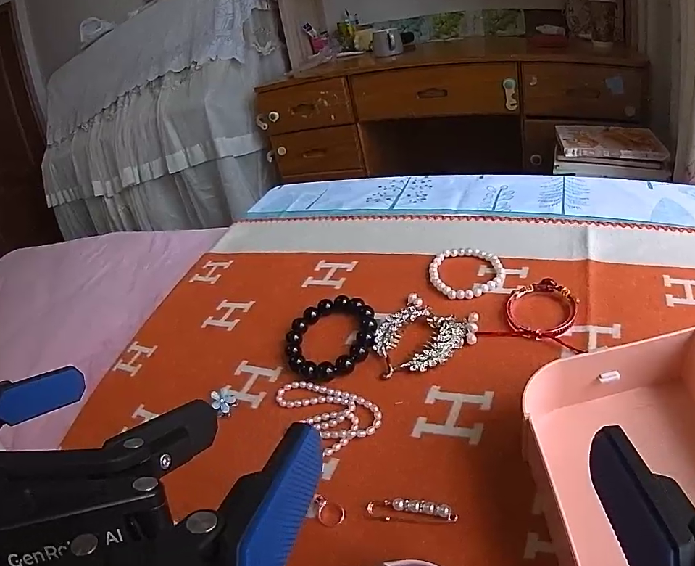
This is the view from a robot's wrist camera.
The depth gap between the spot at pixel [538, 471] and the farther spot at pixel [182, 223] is 154.6 cm.
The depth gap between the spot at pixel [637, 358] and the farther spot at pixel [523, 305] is 11.5 cm.
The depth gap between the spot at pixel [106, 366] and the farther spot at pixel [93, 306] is 18.7 cm.
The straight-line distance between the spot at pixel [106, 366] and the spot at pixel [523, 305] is 66.1 cm.
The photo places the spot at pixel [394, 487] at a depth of 24.6 cm.
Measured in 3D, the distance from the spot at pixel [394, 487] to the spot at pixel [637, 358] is 17.0 cm.
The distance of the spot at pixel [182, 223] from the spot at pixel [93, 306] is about 94.5 cm.
